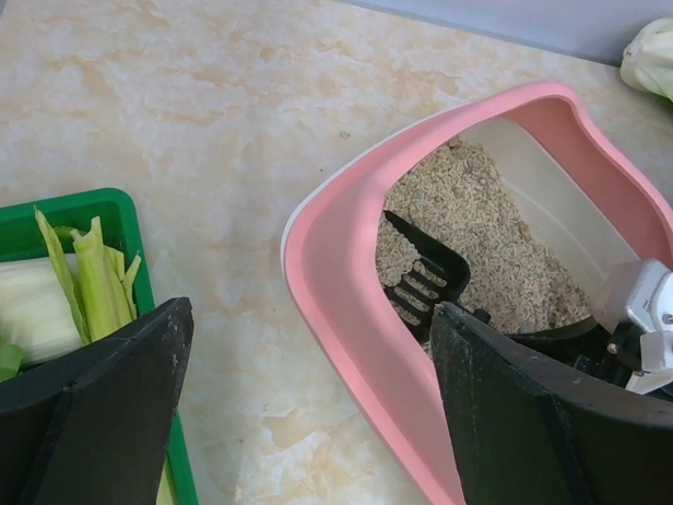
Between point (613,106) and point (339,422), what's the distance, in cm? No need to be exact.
49 centimetres
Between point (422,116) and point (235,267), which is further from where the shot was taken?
point (422,116)
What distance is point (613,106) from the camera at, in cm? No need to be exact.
58 centimetres
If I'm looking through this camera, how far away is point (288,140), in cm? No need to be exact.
47 centimetres
